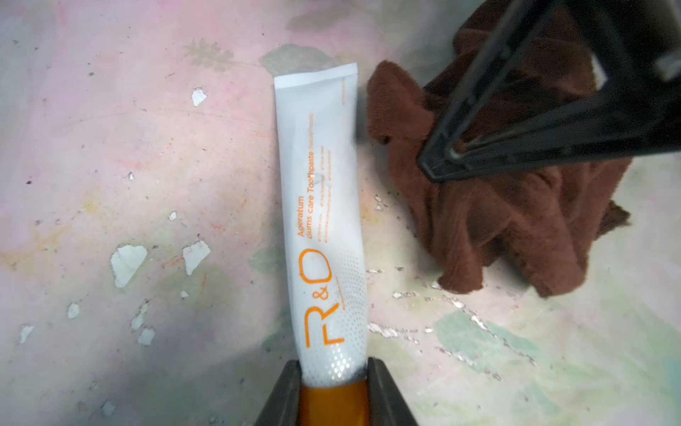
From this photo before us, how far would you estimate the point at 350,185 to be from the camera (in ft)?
0.389

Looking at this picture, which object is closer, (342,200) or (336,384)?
(336,384)

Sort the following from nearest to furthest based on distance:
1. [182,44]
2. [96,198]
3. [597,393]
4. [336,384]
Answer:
[336,384] < [597,393] < [96,198] < [182,44]

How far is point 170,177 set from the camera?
0.434 ft

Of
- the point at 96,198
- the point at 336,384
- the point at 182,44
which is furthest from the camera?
the point at 182,44

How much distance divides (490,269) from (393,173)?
0.218 feet

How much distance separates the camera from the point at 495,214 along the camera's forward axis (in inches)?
3.71

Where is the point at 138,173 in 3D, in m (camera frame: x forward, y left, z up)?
(0.133, 0.109, 0.027)

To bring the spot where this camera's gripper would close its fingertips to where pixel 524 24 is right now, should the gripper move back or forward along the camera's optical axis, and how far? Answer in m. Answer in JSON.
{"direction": "back", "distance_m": 0.027}

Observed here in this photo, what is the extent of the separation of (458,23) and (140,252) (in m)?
0.231

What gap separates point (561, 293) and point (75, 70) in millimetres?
292

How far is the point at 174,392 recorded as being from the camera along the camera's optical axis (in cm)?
10.7

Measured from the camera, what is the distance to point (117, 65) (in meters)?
0.152

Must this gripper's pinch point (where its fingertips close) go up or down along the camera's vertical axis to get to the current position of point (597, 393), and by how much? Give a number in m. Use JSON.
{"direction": "down", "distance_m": 0.020}

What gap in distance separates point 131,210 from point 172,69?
8.7 centimetres

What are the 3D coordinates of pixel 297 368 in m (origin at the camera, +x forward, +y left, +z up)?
(0.089, 0.013, -0.050)

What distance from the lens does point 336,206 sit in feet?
0.371

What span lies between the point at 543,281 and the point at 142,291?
185 millimetres

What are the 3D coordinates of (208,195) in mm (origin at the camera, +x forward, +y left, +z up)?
(129, 68, 15)

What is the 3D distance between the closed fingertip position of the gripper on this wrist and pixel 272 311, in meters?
0.037

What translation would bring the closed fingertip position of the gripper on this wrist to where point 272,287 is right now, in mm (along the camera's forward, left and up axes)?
(22, 30, 22)

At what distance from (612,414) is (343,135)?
0.170 meters

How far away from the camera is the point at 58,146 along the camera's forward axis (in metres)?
0.138

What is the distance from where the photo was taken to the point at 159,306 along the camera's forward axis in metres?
0.116

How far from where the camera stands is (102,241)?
0.124 meters

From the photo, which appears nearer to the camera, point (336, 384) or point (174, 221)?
point (336, 384)

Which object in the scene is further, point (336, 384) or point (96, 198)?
point (96, 198)
